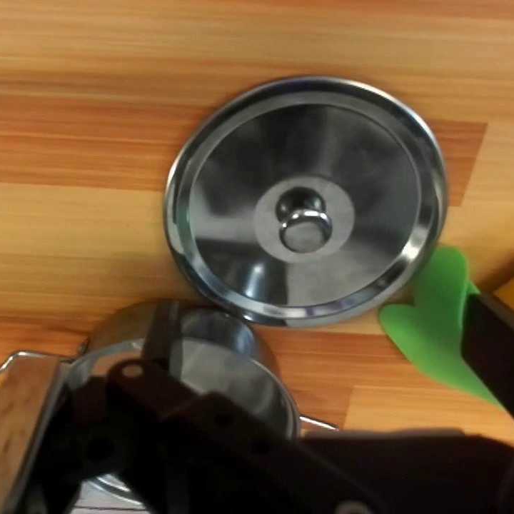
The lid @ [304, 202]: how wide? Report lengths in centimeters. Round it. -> About 10 centimeters.
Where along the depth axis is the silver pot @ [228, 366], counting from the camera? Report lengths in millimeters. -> Estimated at 196 millimeters.
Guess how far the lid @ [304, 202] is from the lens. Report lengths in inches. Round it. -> Somewhere near 7 inches.
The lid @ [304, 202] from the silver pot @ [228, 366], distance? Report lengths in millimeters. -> The distance is about 67 millimeters.
